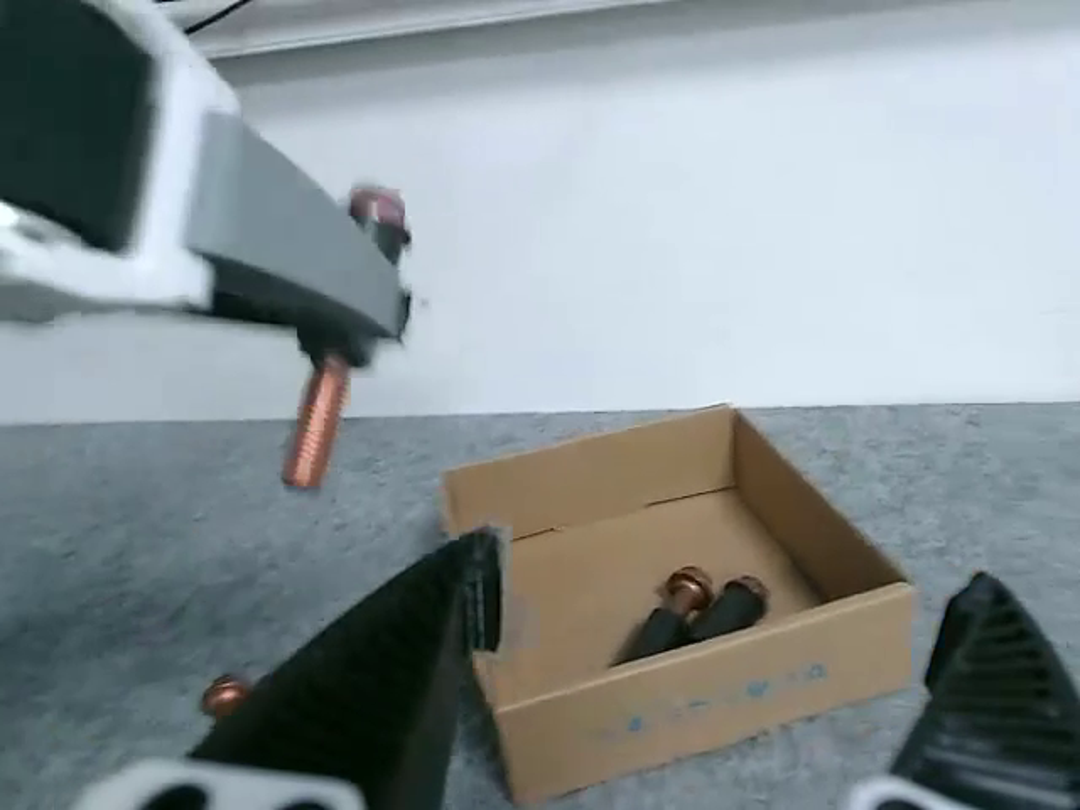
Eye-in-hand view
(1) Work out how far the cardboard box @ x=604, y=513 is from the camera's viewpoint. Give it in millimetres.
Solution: ~395 millimetres
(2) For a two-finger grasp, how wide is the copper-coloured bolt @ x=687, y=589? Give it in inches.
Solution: ~0.8 inches
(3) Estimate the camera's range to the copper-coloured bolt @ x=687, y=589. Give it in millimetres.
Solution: ~325 millimetres
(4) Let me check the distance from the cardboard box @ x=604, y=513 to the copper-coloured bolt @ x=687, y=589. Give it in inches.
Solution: ~3.1 inches
